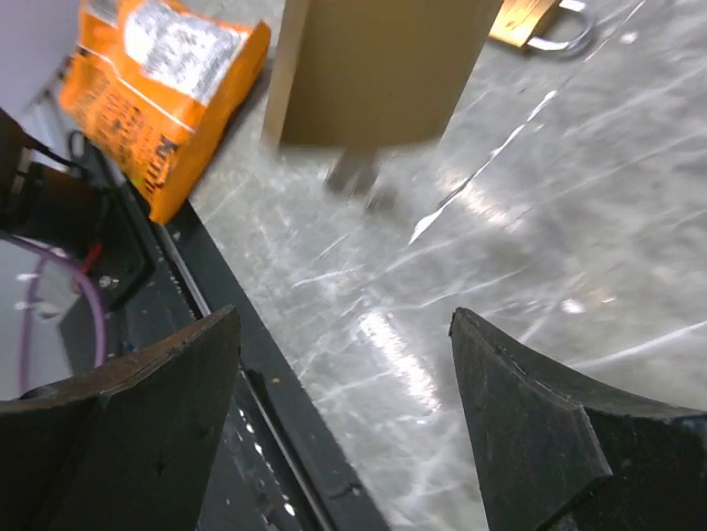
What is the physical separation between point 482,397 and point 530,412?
0.034m

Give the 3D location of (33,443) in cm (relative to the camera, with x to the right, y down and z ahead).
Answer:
(-4.3, 2.4, 5.7)

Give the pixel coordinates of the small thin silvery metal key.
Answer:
(356, 175)

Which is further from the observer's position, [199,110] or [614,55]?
[199,110]

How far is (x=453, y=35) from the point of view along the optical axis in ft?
0.369

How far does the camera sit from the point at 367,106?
0.112m

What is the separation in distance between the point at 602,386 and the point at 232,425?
23.3 centimetres

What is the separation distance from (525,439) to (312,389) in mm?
178

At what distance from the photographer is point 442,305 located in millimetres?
225

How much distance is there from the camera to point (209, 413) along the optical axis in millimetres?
118

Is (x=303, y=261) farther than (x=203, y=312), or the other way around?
(x=203, y=312)

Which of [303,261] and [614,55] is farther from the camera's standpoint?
[303,261]

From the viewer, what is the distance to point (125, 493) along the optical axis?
0.078 meters

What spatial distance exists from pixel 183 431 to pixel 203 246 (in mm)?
249

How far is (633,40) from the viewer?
0.714 ft

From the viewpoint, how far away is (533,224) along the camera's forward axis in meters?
0.215

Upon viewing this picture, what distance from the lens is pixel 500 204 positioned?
22.6 centimetres

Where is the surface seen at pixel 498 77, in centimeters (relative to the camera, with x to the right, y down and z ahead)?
(7.9, -10.6, 24.9)
